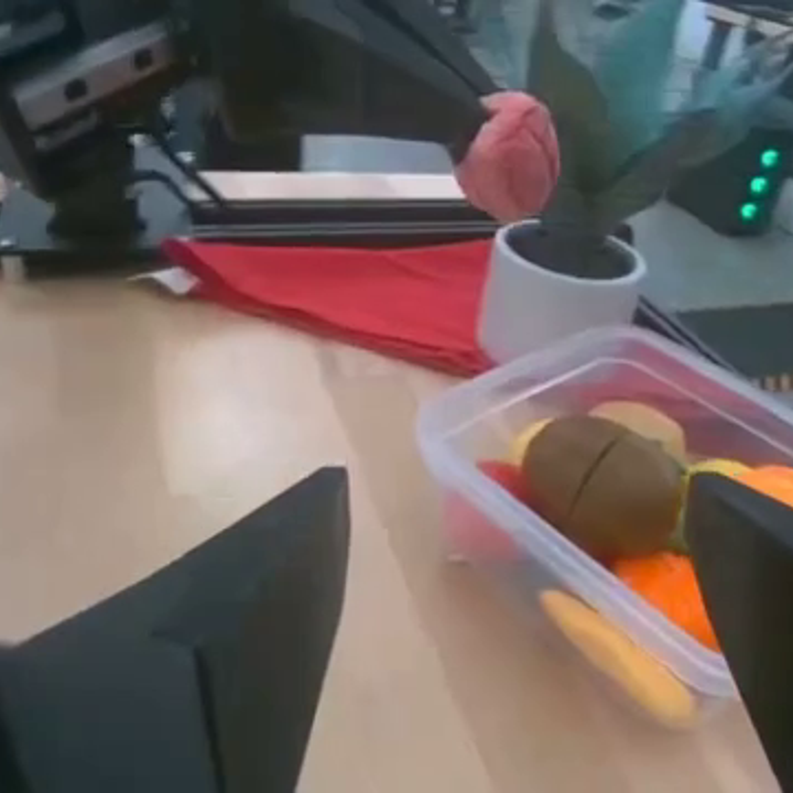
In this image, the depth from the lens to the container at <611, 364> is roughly 15 inches.
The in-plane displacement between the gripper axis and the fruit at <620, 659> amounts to 2 inches to the right and 5 inches down.
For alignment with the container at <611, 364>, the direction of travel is right.
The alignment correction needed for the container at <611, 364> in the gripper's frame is 3 inches to the right and 3 inches down.
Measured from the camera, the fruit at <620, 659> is 11 inches away.
